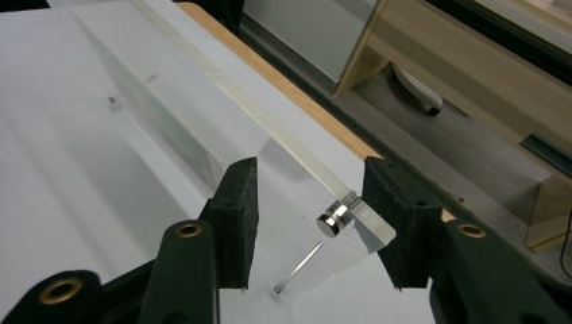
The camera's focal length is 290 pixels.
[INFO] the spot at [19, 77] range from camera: 14.3 inches
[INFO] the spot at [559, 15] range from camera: 36.5 inches
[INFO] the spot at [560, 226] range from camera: 47.3 inches
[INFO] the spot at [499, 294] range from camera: 1.9 inches
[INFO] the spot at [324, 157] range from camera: 16.5 inches
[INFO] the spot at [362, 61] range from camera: 60.0 inches
